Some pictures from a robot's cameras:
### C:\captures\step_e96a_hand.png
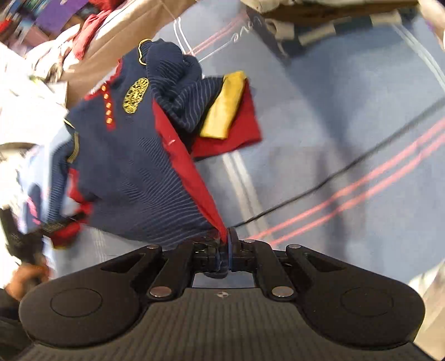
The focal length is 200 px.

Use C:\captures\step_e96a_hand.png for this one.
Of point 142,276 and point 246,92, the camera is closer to point 142,276.
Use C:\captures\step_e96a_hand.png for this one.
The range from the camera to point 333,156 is twenty-four centimetres.
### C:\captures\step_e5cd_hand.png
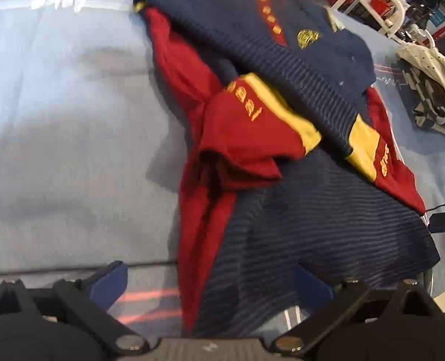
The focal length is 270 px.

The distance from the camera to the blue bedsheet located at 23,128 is seventeen centimetres.
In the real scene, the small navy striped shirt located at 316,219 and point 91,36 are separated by twenty-nine centimetres, point to point.
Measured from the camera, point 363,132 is thirty-two centimetres away.
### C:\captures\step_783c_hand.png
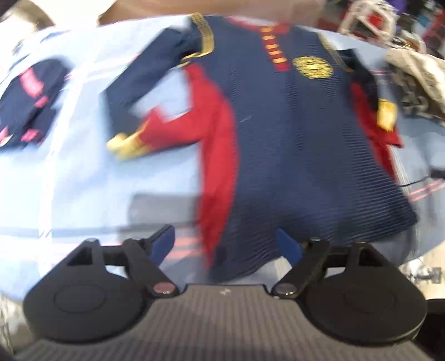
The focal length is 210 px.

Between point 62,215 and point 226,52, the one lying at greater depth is point 226,52.
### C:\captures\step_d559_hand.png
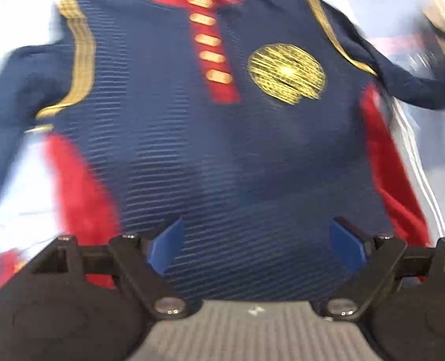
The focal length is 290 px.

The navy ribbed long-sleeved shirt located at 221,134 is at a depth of twenty-six centimetres.
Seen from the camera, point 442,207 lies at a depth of twenty-nine centimetres.
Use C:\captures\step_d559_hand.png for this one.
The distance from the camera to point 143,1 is twenty-nine centimetres.
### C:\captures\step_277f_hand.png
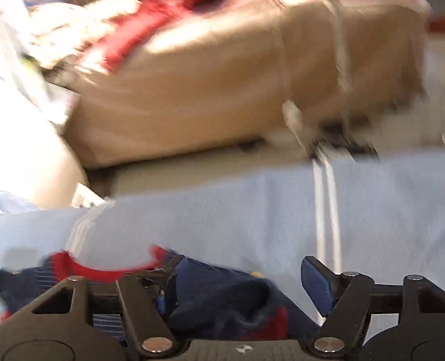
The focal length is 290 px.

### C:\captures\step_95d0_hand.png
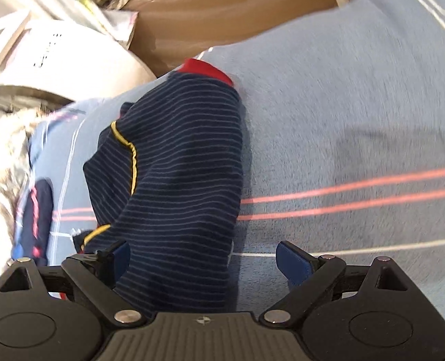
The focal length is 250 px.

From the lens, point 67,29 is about sixty-nine centimetres away.
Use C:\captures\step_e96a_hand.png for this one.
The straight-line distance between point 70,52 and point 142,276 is one hundred forty-four centimetres.
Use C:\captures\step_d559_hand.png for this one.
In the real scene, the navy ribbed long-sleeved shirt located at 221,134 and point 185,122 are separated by three centimetres, point to point.
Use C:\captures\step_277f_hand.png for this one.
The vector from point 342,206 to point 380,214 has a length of four centimetres.
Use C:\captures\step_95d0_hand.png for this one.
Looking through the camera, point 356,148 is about sixteen centimetres away.
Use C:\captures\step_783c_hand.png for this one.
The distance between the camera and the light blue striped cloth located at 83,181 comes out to twenty-one centimetres.
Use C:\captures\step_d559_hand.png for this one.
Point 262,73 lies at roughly twenty-nine centimetres from the camera.
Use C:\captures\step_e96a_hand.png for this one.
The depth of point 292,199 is twenty-five centimetres.
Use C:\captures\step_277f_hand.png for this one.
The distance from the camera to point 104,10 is one hundred eight centimetres.
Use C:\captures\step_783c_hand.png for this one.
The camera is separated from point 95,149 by twenty-two centimetres.
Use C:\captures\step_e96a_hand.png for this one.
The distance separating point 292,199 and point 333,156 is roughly eight centimetres.
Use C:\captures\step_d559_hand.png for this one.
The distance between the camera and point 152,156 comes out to twenty-four centimetres.
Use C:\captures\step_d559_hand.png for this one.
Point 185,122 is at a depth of twenty-six centimetres.
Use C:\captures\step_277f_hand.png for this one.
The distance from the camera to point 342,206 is twenty-five centimetres.
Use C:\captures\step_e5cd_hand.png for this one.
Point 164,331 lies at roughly seventeen centimetres from the camera.
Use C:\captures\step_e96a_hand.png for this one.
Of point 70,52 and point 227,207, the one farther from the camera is point 70,52.
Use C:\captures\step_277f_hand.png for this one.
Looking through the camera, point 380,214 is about twenty-two centimetres away.
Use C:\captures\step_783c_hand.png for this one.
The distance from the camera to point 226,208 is twenty-two centimetres.
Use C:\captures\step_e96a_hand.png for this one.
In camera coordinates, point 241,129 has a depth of twenty-eight centimetres.
